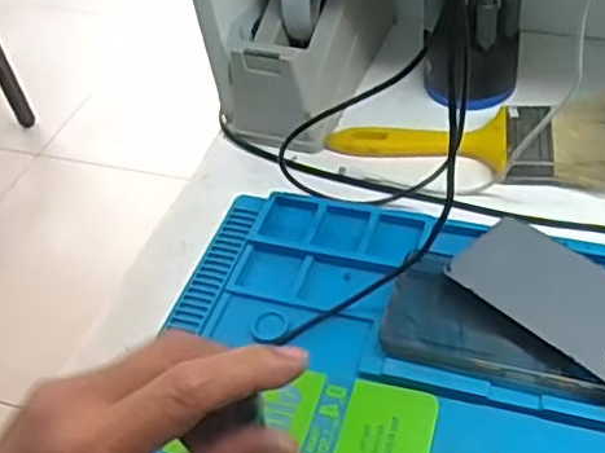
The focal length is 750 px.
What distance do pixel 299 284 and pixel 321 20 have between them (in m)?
0.226

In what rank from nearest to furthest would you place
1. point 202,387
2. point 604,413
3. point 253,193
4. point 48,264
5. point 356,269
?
point 202,387, point 604,413, point 356,269, point 253,193, point 48,264

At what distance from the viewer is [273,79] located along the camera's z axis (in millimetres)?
577

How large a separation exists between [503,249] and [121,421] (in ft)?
0.945

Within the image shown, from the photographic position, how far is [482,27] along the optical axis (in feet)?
1.879

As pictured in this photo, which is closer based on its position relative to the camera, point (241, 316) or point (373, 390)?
point (373, 390)

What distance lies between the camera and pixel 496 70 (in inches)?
24.30

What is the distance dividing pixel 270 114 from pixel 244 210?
0.085 metres

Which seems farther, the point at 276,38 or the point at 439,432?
the point at 276,38

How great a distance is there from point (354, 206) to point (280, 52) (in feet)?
0.416

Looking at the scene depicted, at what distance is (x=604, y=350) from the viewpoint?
1.383 feet

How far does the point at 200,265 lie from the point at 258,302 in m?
0.056

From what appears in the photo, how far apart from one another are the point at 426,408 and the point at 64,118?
169.7 cm

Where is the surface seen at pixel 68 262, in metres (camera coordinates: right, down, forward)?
(-0.509, 0.078, 1.690)

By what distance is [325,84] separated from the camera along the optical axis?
0.595m

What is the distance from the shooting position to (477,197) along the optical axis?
1.787ft

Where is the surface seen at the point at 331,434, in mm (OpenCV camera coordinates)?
(17, 122, 439)

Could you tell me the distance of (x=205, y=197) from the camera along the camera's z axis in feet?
1.928

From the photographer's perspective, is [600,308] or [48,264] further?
[48,264]

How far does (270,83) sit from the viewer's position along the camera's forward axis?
1.908 ft

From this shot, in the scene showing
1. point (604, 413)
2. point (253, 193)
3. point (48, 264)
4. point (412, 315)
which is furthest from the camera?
point (48, 264)

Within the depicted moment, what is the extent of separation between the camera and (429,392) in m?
0.442

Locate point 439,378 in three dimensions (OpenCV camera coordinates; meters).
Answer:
(0.082, 0.091, 0.444)
